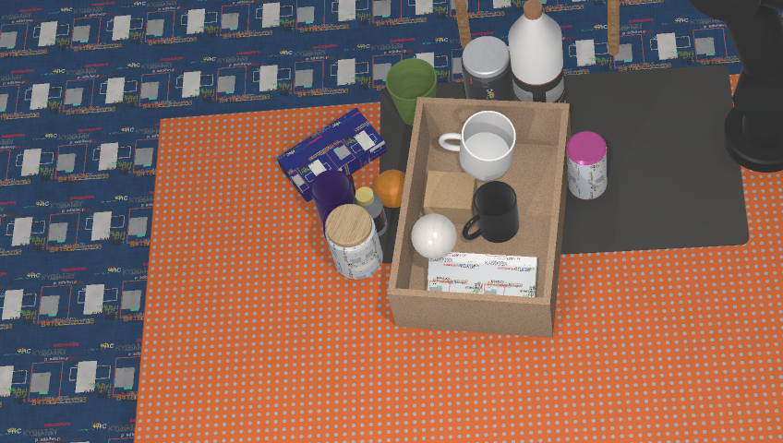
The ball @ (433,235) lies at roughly 2.47 m from the camera.
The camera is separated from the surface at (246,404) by 2.52 m.
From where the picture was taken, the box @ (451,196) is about 2.60 m away.
